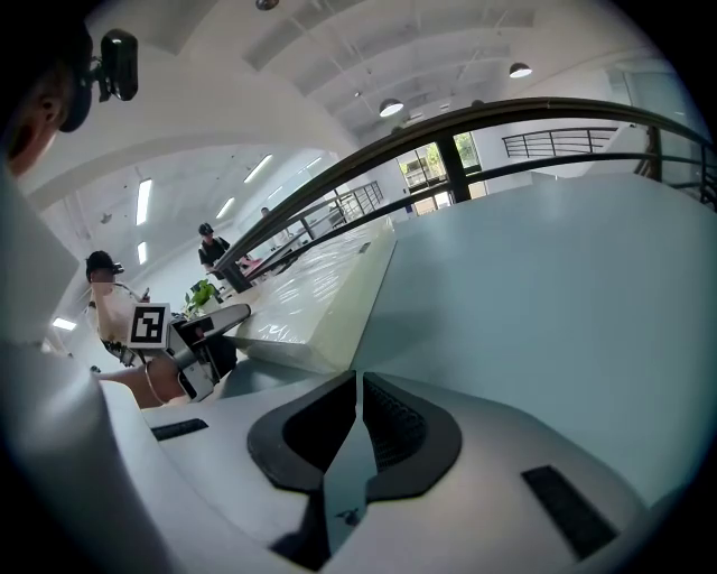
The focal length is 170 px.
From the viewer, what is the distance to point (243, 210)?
466.2cm

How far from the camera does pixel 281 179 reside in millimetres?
4503

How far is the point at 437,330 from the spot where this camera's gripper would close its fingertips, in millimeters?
92

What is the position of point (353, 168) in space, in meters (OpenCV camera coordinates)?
(-0.017, -0.444, 0.544)

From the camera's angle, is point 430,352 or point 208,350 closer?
point 430,352

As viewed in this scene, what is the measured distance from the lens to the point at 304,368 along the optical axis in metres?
0.171

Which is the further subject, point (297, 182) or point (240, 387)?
point (297, 182)

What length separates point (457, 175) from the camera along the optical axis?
487mm

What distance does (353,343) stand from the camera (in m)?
0.170

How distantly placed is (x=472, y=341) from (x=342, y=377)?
4.25 inches

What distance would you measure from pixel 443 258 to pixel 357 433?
24.3 centimetres

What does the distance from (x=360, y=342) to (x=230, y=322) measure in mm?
196

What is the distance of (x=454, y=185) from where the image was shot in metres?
0.514

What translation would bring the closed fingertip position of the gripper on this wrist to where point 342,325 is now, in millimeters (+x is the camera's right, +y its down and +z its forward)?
(-8, -18, 54)

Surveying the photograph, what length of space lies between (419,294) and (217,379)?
0.324 metres

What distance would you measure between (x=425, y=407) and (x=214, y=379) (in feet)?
0.953

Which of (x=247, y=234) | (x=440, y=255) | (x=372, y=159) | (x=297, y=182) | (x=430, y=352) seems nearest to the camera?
(x=430, y=352)

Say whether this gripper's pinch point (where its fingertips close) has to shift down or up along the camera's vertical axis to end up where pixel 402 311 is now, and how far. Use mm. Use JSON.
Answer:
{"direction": "up", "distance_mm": 28}

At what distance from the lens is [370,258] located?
9.13 inches

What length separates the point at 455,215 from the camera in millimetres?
355

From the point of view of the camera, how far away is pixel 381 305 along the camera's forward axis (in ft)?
0.710

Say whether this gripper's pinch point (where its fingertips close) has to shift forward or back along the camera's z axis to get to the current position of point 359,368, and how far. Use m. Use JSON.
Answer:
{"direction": "forward", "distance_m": 0.047}

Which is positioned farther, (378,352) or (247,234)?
(247,234)

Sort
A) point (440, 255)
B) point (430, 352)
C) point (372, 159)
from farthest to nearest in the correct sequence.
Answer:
1. point (372, 159)
2. point (440, 255)
3. point (430, 352)

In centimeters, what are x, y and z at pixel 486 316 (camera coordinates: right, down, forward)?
(11.7, 2.5, 13.1)

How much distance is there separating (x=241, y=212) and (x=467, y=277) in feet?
21.461

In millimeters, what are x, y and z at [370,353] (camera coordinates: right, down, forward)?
(12, 64, 162)
